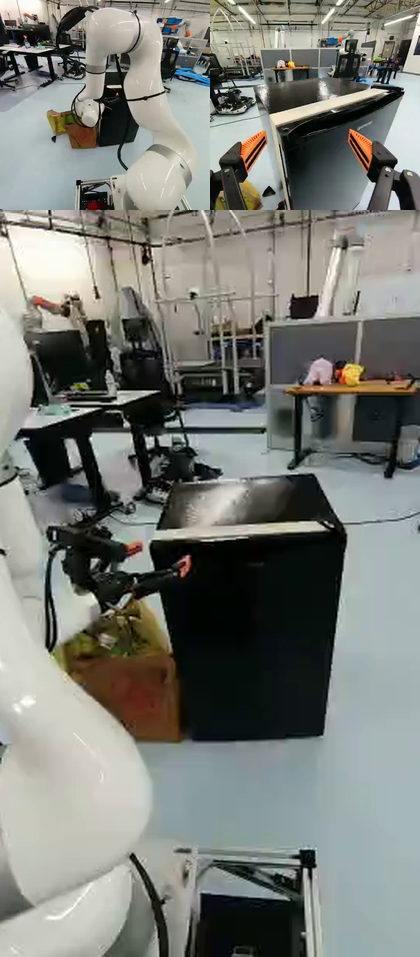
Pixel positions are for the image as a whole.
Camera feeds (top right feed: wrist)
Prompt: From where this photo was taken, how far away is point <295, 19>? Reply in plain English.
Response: That's 6.20 metres.

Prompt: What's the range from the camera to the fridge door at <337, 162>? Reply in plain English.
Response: About 0.28 metres from the camera.

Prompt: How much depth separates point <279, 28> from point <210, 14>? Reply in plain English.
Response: That's about 1.91 metres.

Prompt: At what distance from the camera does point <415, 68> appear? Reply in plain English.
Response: Point <415, 68> sits about 5.88 metres away.

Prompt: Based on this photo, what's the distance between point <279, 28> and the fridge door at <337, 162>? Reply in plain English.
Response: roughly 3.48 metres

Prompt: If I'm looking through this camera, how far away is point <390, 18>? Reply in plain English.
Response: Depth: 6.51 metres.

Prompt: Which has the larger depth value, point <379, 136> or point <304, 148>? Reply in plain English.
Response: The more distant is point <379, 136>.

